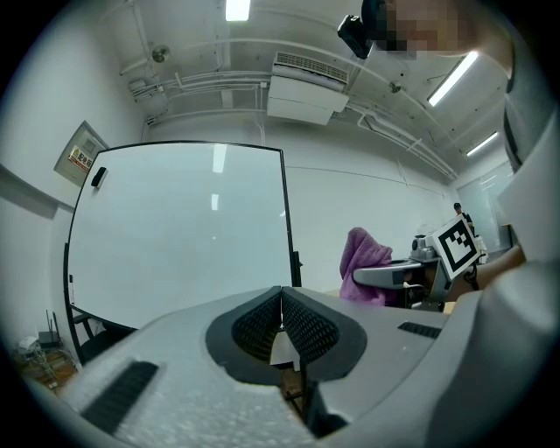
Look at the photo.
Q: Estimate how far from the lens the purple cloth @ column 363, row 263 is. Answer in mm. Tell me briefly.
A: The camera sees the purple cloth @ column 363, row 263 at a depth of 180 millimeters.
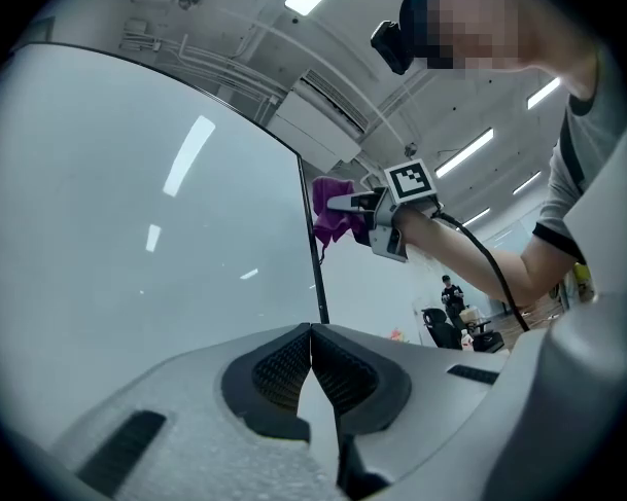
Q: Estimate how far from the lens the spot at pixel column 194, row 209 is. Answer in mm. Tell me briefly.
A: The camera sees the spot at pixel column 194, row 209 at a depth of 163 millimeters.
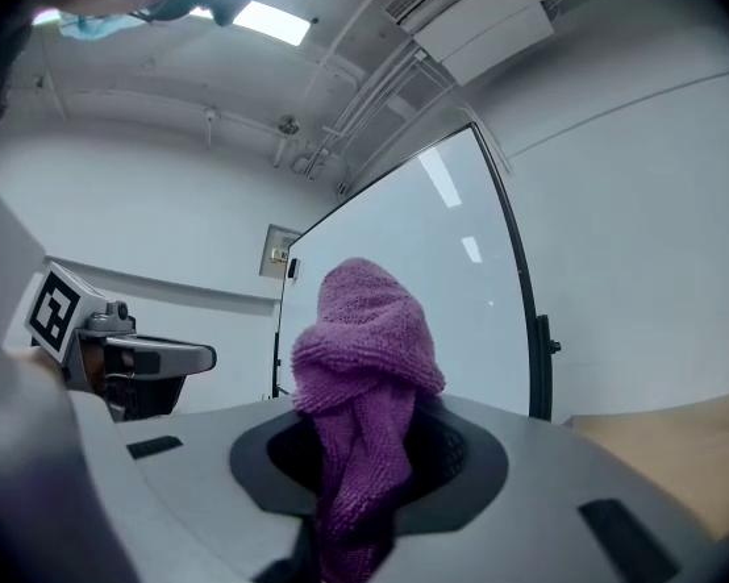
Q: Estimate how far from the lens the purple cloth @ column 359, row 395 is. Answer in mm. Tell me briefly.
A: The camera sees the purple cloth @ column 359, row 395 at a depth of 70 millimeters.
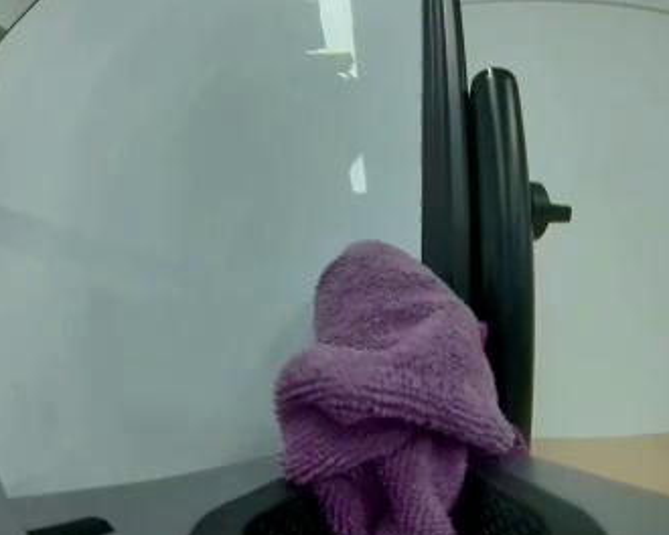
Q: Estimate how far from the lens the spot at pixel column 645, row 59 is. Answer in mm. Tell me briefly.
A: The camera sees the spot at pixel column 645, row 59 at a depth of 522 millimeters.
